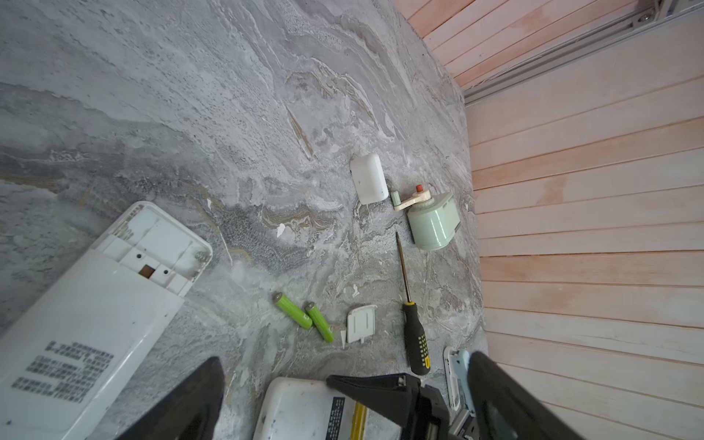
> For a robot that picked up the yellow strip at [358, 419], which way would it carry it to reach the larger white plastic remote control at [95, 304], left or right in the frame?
Left
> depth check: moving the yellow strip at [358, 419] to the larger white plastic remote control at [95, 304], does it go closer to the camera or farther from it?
Closer
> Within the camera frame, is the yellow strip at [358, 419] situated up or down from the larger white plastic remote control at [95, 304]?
Down
